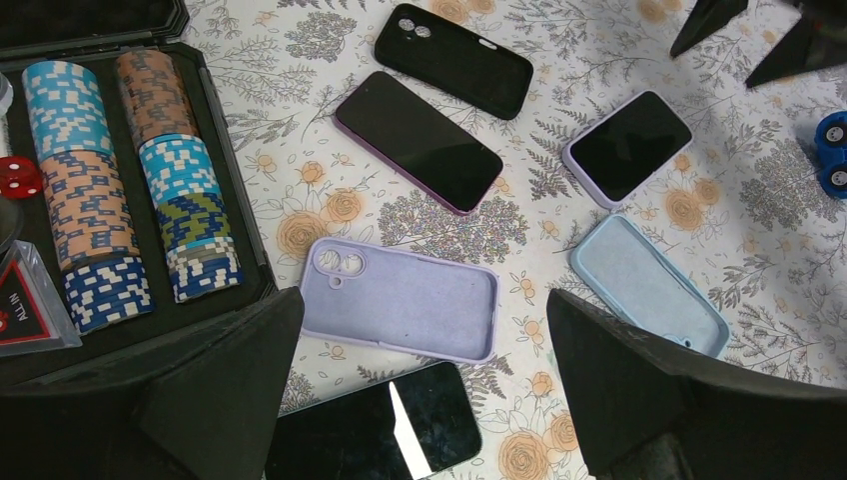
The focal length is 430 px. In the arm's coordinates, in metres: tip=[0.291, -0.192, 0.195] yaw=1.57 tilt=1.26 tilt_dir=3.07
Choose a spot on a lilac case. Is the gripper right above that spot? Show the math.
Lilac case: at (398, 300)
Where the gripper would land: (367, 359)
Error right in the image ≈ 0.020 m
Error up in the image ≈ 0.044 m
Image right, in the arm's axes = (cos(yaw), sin(yaw)) = (cos(1.57), sin(1.57)) = (0.001, 1.000)
Image up, in the arm's axes = (-sin(yaw), cos(yaw)) = (-1.000, 0.001)
Move = error right × image right + error up × image up = 0.020 × (0.001, 1.000) + 0.044 × (-1.000, 0.001) = (-0.044, 0.020) m
Goal = tip + move = (0.291, -0.192) + (-0.044, 0.020) = (0.247, -0.172) m
Length of the move = √((-0.044)² + 0.020²) = 0.048 m
Lined up (within 0.02 m)? 0.048 ≥ 0.02, so no
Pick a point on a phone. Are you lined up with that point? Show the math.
Phone: at (442, 159)
Where the gripper would land: (367, 359)
Error right in the image ≈ 0.055 m
Error up in the image ≈ 0.170 m
Image right, in the arm's axes = (cos(yaw), sin(yaw)) = (cos(1.57), sin(1.57)) = (0.001, 1.000)
Image up, in the arm's axes = (-sin(yaw), cos(yaw)) = (-1.000, 0.001)
Move = error right × image right + error up × image up = 0.055 × (0.001, 1.000) + 0.170 × (-1.000, 0.001) = (-0.170, 0.055) m
Goal = tip + move = (0.291, -0.192) + (-0.170, 0.055) = (0.121, -0.137) m
Length of the move = √((-0.170)² + 0.055²) = 0.179 m
Lined up (within 0.02 m)? 0.179 ≥ 0.02, so no
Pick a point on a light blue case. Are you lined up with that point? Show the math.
Light blue case: at (651, 295)
Where the gripper would land: (367, 359)
Error right in the image ≈ 0.250 m
Error up in the image ≈ 0.062 m
Image right, in the arm's axes = (cos(yaw), sin(yaw)) = (cos(1.57), sin(1.57)) = (0.001, 1.000)
Image up, in the arm's axes = (-sin(yaw), cos(yaw)) = (-1.000, 0.001)
Move = error right × image right + error up × image up = 0.250 × (0.001, 1.000) + 0.062 × (-1.000, 0.001) = (-0.062, 0.250) m
Goal = tip + move = (0.291, -0.192) + (-0.062, 0.250) = (0.229, 0.058) m
Length of the move = √((-0.062)² + 0.250²) = 0.258 m
Lined up (within 0.02 m)? 0.258 ≥ 0.02, so no
